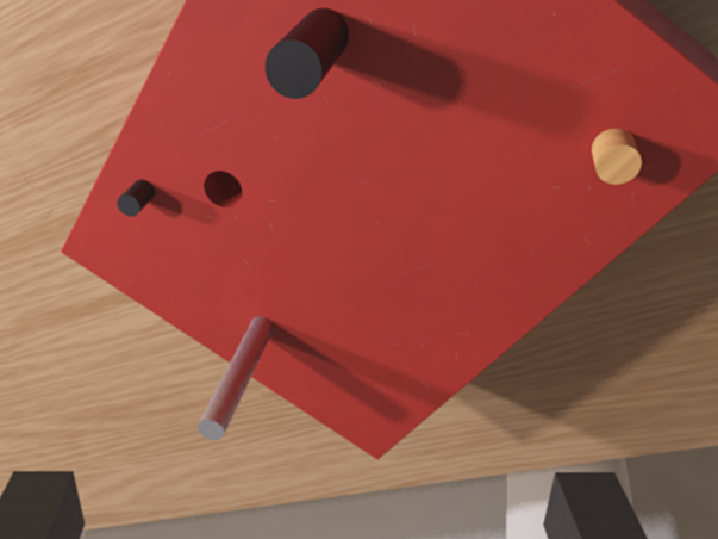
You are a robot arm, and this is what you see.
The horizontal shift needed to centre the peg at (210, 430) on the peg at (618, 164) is 13.4 centimeters.
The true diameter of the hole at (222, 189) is 1.4 centimeters.
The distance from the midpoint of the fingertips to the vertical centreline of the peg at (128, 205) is 9.0 centimeters.
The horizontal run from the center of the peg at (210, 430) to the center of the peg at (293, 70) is 11.0 centimeters.
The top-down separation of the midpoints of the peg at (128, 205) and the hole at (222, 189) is 2.9 centimeters.
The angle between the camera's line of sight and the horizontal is 57 degrees.
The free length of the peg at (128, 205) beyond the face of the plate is 1.2 centimeters.
